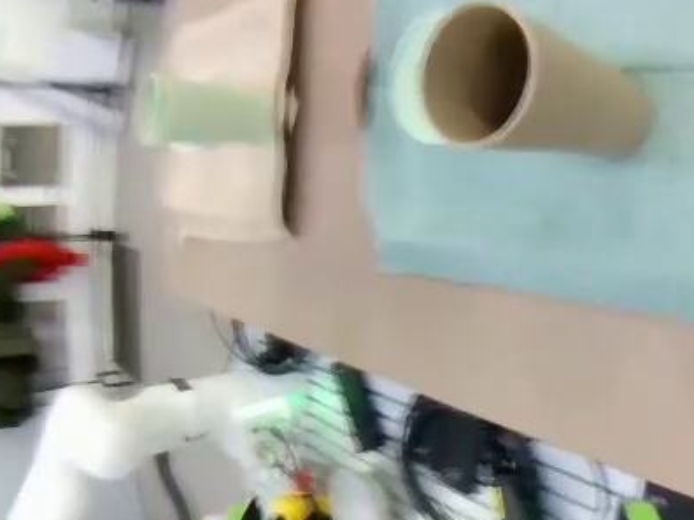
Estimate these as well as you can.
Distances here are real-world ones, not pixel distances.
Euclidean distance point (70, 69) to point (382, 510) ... 404.6 centimeters
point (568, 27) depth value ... 45.8 centimeters
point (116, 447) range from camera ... 85.9 centimeters
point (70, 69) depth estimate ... 398.4 centimeters
